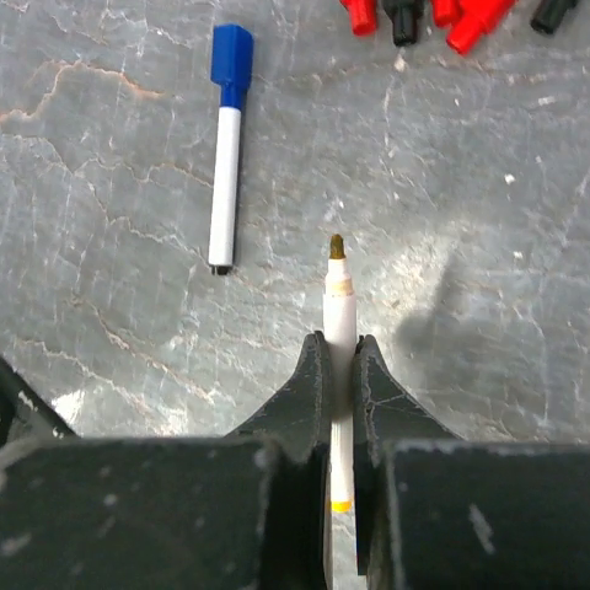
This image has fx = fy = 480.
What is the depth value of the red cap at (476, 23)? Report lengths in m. 0.157
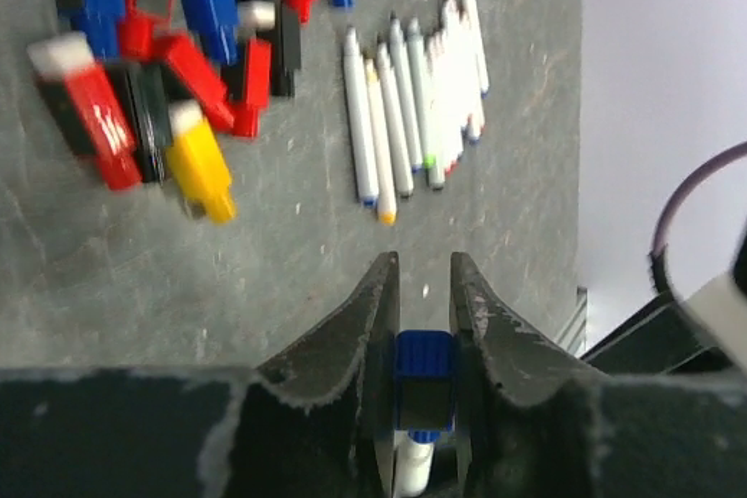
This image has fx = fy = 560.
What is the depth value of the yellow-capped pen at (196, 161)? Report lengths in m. 0.174
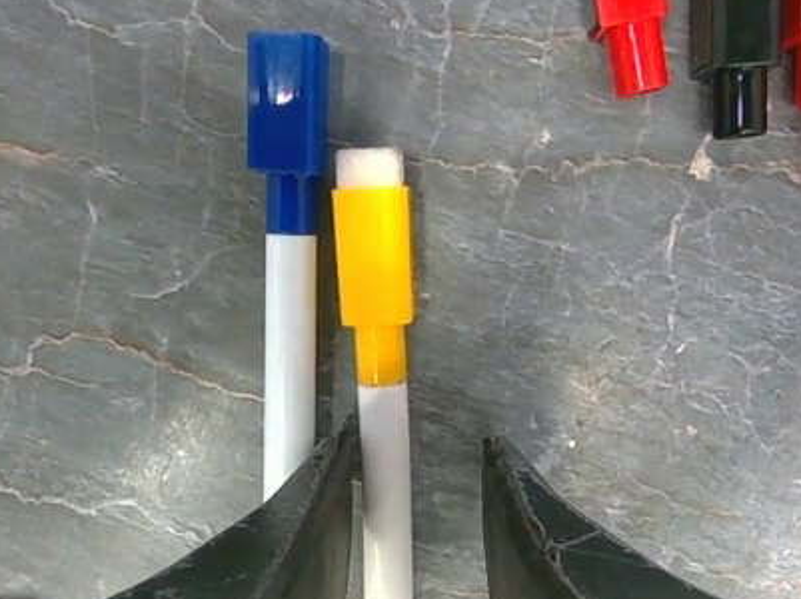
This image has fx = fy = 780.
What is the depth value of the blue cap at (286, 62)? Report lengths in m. 0.128
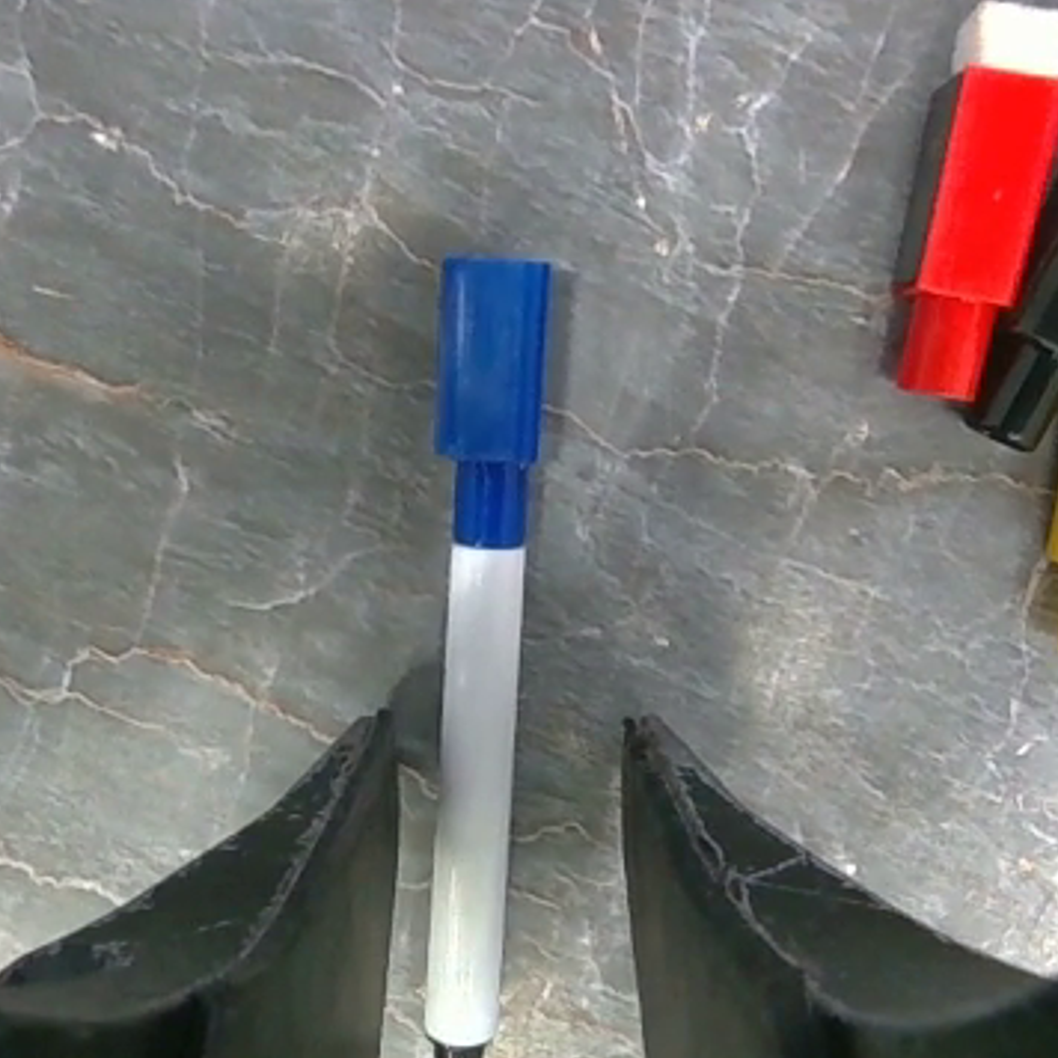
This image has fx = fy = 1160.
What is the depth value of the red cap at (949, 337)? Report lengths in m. 0.130
